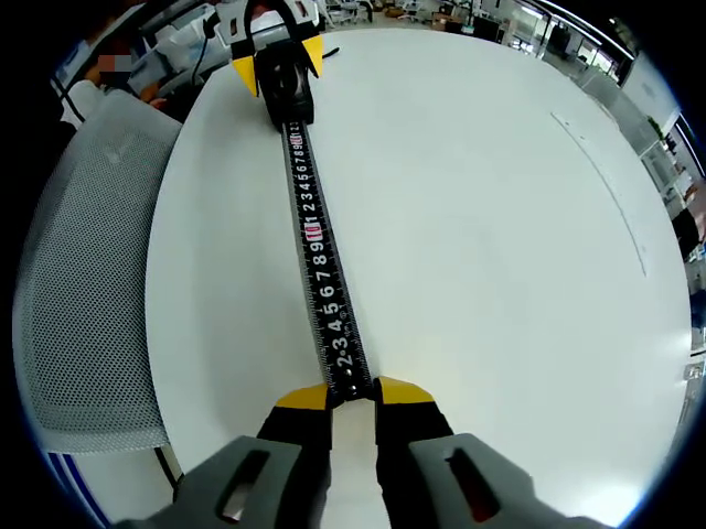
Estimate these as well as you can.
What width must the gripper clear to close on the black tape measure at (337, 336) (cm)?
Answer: 2.3 centimeters.
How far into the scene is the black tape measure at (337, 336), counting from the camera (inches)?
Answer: 4.8 inches.
